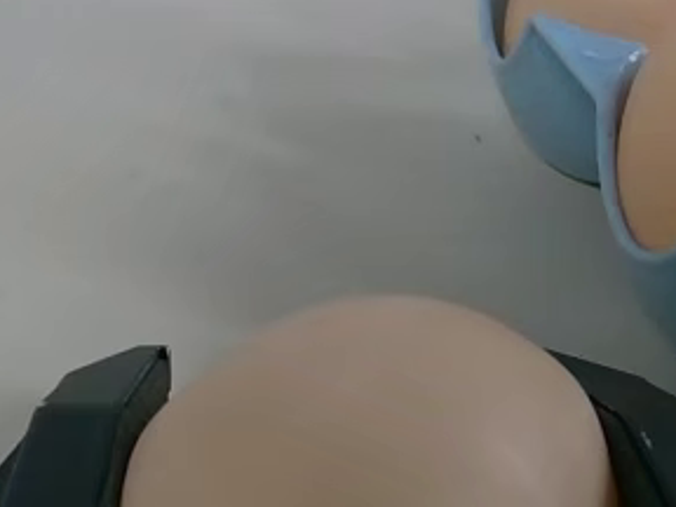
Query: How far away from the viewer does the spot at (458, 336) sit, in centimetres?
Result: 7.7
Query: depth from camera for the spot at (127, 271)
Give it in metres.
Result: 0.127
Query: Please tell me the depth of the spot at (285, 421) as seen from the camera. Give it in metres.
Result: 0.069
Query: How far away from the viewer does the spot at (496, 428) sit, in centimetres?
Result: 6.9
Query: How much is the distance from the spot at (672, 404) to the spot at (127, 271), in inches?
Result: 2.9
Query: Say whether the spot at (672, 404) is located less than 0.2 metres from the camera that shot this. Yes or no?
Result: Yes
